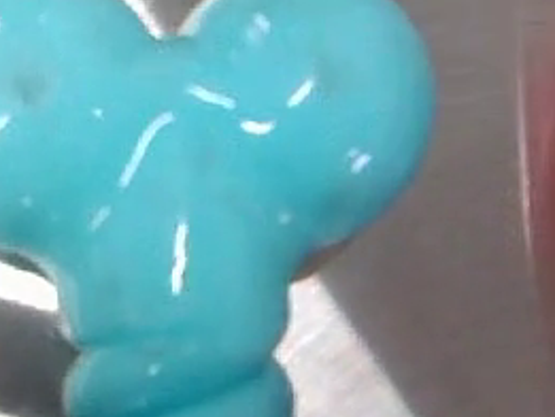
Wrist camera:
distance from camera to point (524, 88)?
About 14.2 cm.
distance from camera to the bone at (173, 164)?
About 10.4 cm.
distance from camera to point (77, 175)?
About 10.3 cm.
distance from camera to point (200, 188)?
About 10.5 cm.
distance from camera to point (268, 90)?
About 10.8 cm.
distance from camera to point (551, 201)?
About 14.1 cm.
